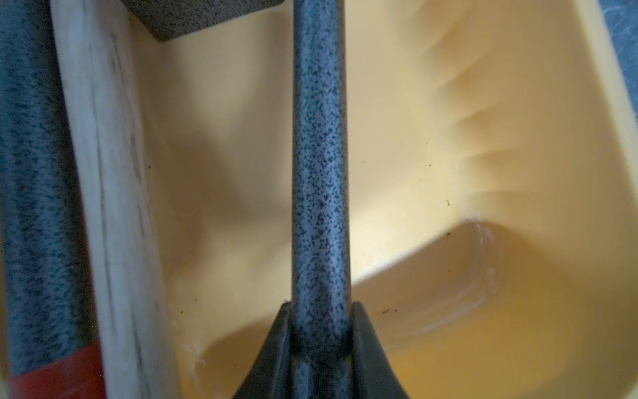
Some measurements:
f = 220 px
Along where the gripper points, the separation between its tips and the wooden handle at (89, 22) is 1.5in.
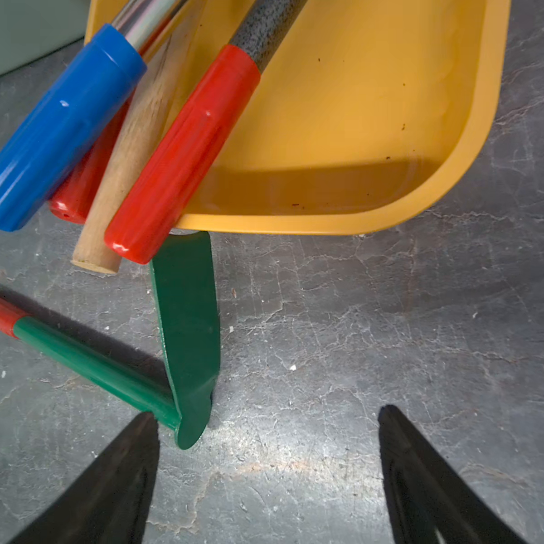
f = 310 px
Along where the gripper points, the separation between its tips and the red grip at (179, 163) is 3.6in.
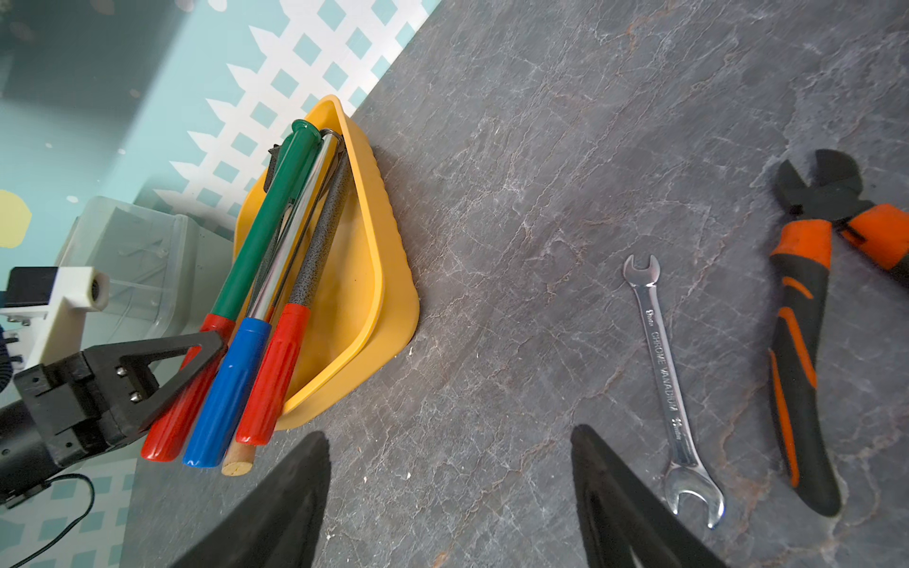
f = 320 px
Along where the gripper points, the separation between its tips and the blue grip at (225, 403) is 4.8in.
